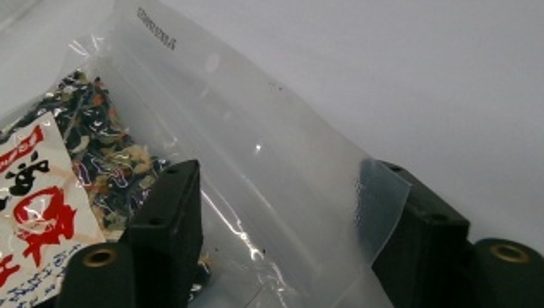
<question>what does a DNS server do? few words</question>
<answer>Translates domain names to IP addresses</answer>
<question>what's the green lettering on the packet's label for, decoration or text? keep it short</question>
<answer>It's red and black, not green</answer>
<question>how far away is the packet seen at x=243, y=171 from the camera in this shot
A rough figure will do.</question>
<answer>11 cm.</answer>
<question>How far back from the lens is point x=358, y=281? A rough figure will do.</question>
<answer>9 cm.</answer>
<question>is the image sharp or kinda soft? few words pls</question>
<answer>Somewhat soft and grainy</answer>
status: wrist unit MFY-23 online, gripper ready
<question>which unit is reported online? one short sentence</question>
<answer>The unit reported online is MFY-23.</answer>
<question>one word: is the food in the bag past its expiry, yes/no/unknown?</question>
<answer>Unknown</answer>
